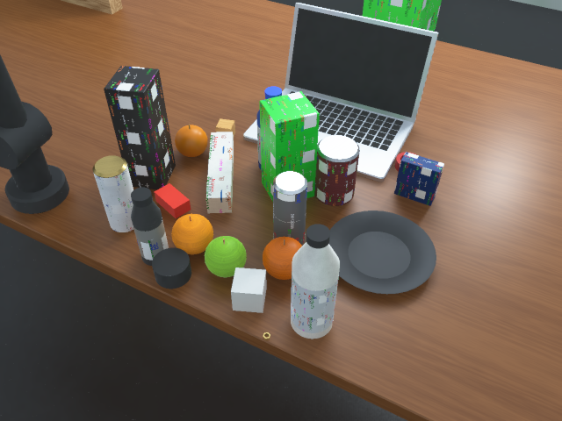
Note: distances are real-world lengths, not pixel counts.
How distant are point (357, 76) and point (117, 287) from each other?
1.262 m

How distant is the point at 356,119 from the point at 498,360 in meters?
0.580

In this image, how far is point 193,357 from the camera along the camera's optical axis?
70.16 inches

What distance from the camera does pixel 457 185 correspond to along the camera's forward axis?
3.359ft

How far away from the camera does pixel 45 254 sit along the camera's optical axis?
209.5 centimetres

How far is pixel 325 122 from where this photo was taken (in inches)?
45.08

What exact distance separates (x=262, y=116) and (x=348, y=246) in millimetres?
261

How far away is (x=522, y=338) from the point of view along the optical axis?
30.97 inches

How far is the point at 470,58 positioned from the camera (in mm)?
1365

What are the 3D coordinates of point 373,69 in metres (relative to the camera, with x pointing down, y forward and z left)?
(-0.296, 1.136, -0.194)

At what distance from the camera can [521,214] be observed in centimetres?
96.9

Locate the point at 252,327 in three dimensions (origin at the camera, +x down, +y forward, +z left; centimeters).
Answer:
(17.3, 79.9, 4.2)

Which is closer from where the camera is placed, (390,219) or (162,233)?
(162,233)

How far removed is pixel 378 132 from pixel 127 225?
53.7 centimetres

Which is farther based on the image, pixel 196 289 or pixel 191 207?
pixel 191 207

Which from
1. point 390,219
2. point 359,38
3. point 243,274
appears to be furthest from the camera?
point 359,38

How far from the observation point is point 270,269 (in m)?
0.833
